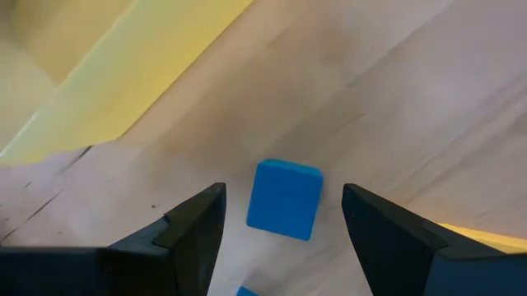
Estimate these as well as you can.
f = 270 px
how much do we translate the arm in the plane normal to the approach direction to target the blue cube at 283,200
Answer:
0.001 meters to the left; 0.011 meters down
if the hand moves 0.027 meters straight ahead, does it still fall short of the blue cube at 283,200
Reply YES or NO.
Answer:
NO
